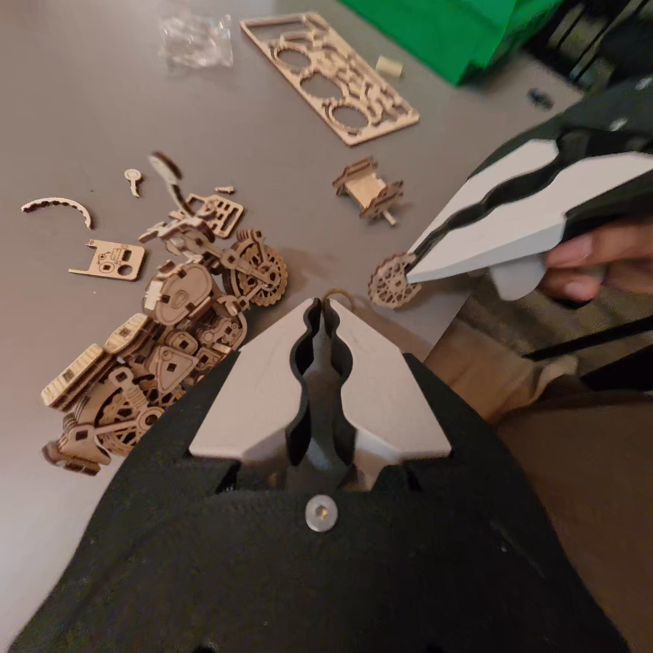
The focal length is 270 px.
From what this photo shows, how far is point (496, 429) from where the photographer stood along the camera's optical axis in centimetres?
21.2

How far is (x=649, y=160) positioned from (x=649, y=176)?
1.2 cm

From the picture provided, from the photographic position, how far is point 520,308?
1.176 m

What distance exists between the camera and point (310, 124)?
22.9cm

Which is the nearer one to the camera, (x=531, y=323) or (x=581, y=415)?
(x=581, y=415)

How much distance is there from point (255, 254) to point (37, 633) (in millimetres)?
135

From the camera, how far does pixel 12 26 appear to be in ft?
0.659

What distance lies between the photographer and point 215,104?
0.216 m

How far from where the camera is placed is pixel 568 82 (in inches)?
78.01

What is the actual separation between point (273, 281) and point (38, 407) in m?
0.122

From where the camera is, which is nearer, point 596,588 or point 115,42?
point 596,588

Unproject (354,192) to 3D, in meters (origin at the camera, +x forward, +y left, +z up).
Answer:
(0.196, -0.020, 0.096)

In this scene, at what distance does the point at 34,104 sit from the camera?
18.2 cm

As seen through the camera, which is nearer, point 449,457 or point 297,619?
point 297,619

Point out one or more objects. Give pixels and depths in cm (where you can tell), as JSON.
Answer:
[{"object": "clear plastic bag", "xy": [196, 38]}, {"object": "grey table", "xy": [106, 106], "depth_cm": 19.3}, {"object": "wooden motorcycle model", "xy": [198, 318], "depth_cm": 12.0}, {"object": "small wooden spoked gear wheel", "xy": [390, 284], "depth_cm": 14.3}]

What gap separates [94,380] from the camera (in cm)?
9.8

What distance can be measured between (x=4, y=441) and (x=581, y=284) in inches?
11.75

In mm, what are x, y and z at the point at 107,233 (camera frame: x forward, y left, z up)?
(161, 129, 55)
